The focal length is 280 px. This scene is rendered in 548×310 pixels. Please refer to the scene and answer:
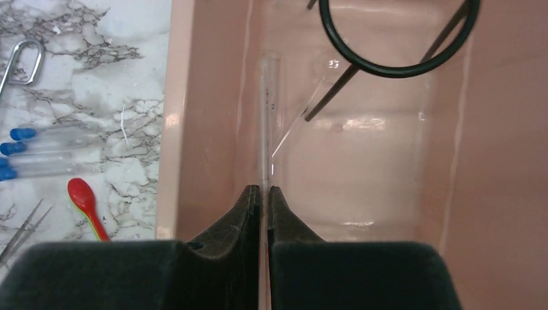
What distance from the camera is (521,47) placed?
0.185m

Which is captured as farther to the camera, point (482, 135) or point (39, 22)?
point (39, 22)

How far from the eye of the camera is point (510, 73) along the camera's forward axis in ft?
0.623

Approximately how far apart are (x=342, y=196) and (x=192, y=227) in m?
0.162

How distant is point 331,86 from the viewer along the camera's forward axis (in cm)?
26.5

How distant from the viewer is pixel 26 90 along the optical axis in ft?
0.927

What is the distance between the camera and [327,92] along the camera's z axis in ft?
0.871

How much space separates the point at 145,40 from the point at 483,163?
31.4 centimetres

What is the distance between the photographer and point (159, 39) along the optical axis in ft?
0.899

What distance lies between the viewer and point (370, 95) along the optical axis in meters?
0.265

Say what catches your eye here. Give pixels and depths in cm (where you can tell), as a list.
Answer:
- pink tub [194,97]: 14.0 cm
- thin clear glass pipette [266,116]

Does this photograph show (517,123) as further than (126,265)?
Yes

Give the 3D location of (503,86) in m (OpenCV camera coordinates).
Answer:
(0.160, -0.049, 0.195)

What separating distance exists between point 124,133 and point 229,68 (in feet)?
0.505

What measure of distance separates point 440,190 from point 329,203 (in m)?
0.098

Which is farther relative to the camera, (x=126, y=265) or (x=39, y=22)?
(x=39, y=22)

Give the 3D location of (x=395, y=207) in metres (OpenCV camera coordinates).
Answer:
(0.115, 0.049, 0.269)

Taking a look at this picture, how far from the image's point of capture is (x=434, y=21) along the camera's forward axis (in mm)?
255
